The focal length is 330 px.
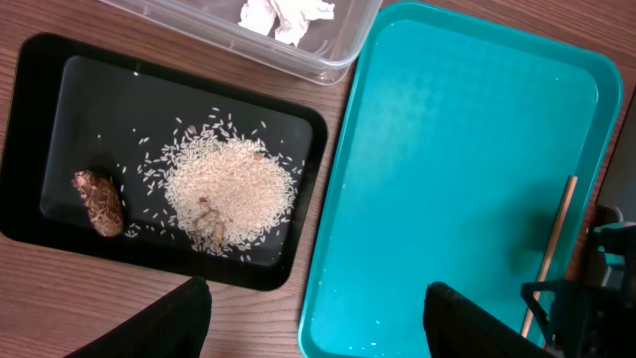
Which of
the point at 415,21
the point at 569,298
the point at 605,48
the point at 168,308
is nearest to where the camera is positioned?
the point at 168,308

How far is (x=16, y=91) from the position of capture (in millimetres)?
277

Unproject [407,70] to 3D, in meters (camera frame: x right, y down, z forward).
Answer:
(0.096, -0.116, 0.346)

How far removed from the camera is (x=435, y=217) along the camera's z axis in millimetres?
374

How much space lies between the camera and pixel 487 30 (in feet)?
1.122

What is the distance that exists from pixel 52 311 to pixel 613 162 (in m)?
0.661

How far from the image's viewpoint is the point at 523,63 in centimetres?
36.0

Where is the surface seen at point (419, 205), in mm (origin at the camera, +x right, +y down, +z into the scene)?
(116, 30, 369)

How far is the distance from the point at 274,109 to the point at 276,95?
0.015m

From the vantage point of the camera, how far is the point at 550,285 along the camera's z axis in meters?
0.315

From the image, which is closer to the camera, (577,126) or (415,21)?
(415,21)

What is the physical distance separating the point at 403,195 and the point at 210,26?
0.848 ft

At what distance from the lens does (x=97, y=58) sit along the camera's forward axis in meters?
0.307

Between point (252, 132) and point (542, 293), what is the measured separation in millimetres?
369

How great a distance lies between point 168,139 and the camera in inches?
12.85

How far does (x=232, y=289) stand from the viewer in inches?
14.17

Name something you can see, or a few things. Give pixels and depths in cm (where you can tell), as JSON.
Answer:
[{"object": "black tray", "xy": [67, 109], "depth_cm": 31.3}, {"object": "clear tub", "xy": [338, 59]}, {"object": "white napkin", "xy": [283, 14], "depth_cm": 29.2}]

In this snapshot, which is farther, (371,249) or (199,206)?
(371,249)
